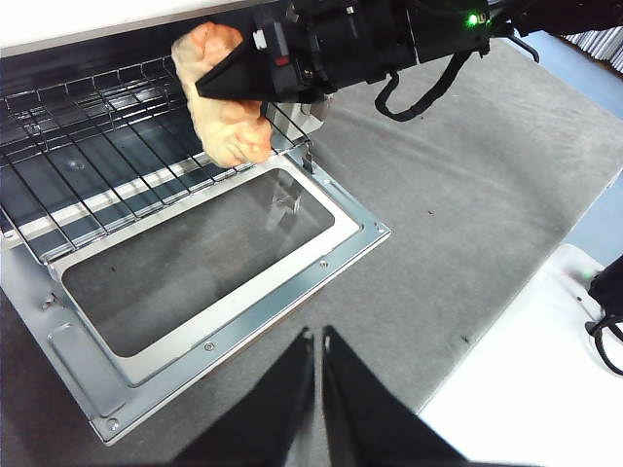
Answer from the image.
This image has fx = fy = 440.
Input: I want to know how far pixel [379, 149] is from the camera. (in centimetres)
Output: Roughly 57.4 centimeters.
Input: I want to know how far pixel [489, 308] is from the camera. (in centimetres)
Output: Roughly 46.0 centimeters.
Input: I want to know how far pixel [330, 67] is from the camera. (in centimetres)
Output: Roughly 28.7 centimeters.
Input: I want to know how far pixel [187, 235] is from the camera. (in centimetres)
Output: Roughly 41.9 centimeters.
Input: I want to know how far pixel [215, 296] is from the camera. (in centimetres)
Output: Roughly 38.8 centimeters.
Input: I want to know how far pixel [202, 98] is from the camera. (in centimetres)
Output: Roughly 31.3 centimeters.
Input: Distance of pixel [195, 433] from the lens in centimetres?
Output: It's roughly 31.9 centimeters from the lens.
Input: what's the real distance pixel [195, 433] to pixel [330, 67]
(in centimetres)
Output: Looks like 27.1 centimeters.
